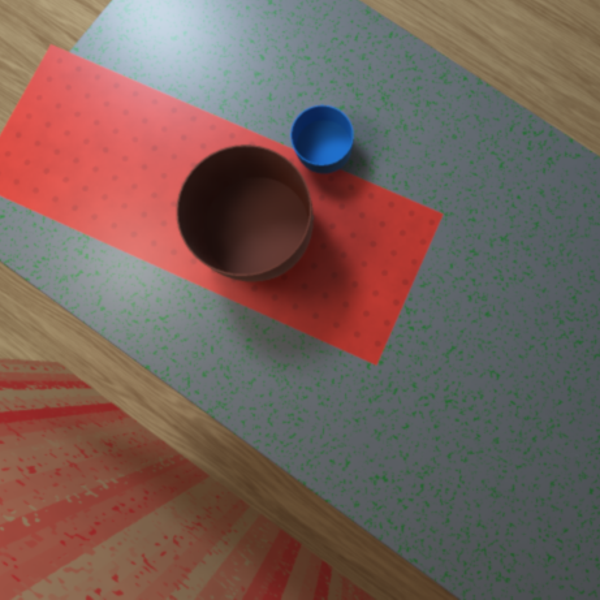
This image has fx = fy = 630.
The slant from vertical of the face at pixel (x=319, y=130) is 90°.
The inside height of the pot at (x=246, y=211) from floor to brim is 10.2 centimetres.
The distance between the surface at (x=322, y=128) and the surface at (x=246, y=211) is 17.1 centimetres.
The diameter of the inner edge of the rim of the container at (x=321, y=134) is 8.8 centimetres.
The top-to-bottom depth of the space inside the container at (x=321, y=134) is 4.3 centimetres.
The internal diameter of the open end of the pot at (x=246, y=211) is 17.6 centimetres.
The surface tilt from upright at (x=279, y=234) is 90°.
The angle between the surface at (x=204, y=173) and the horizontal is 88°.
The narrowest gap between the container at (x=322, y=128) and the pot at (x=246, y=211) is 2.7 centimetres.
